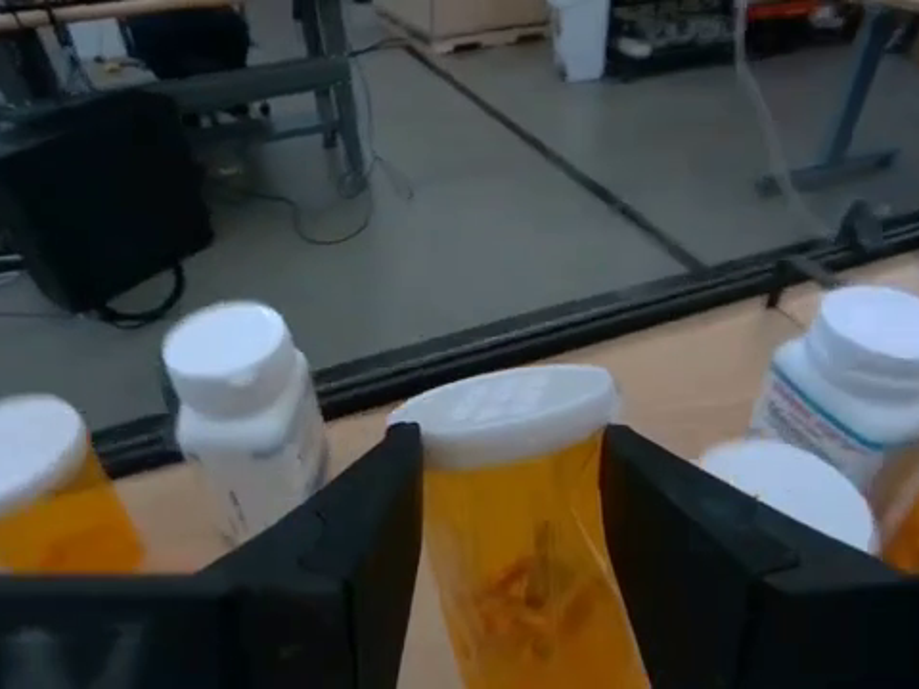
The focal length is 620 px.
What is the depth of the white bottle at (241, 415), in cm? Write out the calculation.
Real size ≈ 4.7 cm
Endpoints: (181, 445), (312, 381)
Apparent size = √((312 - 181)² + (445 - 381)²) = 146 px
Depth = focal length × real size / apparent size = 620 × 4.7 / 146 = 20.0 cm
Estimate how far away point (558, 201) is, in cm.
257.2
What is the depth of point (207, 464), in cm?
20.4
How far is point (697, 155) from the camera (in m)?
2.856
